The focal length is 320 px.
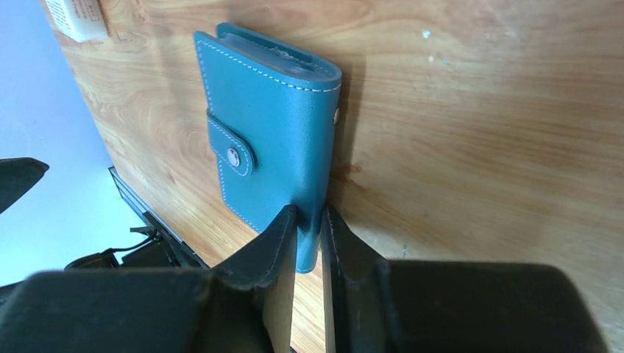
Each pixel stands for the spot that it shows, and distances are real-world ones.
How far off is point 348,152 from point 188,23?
0.123 metres

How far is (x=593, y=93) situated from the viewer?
0.213ft

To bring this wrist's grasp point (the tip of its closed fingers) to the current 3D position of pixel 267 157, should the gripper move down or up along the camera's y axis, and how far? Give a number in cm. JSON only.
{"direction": "up", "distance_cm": 2.6}

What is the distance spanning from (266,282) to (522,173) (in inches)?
2.77

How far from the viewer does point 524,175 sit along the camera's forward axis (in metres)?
0.081

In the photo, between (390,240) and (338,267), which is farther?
(390,240)

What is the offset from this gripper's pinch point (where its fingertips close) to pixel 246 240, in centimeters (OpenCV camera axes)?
(-4.4, 3.4, 10.2)

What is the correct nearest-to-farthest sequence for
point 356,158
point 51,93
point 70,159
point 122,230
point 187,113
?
point 356,158, point 187,113, point 51,93, point 70,159, point 122,230

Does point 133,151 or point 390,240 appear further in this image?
point 133,151

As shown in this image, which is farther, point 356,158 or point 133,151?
point 133,151

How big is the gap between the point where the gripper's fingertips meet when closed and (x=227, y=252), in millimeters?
179

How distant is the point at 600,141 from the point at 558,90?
0.014m

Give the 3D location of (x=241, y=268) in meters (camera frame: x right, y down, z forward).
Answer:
(-0.016, 0.022, 0.075)

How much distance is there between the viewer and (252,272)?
0.072m

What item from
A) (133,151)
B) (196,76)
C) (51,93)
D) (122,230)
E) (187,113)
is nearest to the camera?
(196,76)

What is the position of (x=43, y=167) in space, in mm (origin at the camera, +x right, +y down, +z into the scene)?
(-167, -5, 196)

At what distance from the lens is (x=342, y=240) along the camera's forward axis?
98mm

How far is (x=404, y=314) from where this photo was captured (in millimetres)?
31

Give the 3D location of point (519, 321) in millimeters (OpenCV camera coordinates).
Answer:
(20, 14, 30)

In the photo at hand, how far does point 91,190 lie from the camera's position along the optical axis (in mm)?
644

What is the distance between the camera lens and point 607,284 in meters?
0.078

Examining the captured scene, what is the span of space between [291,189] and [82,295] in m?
0.103

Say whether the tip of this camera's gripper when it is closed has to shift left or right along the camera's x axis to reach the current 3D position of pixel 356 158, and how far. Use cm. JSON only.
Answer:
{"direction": "right", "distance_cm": 2.5}

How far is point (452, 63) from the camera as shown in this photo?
0.083m

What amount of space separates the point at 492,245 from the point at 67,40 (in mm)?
575

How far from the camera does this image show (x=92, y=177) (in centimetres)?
63.8
